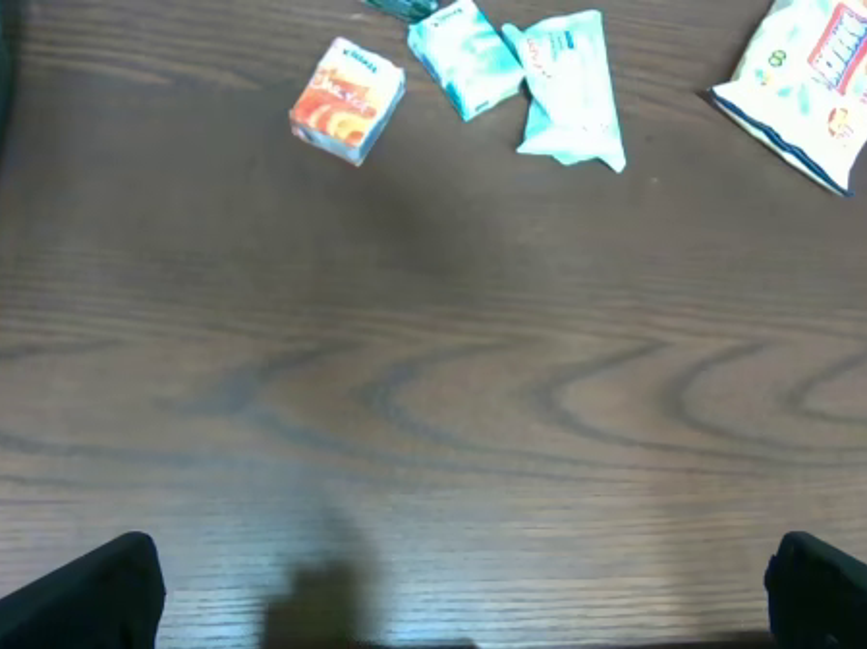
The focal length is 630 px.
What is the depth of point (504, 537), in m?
0.404
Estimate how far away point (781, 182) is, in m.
0.501
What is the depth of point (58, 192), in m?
0.397
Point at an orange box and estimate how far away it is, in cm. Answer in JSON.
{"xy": [358, 85], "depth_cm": 42.1}
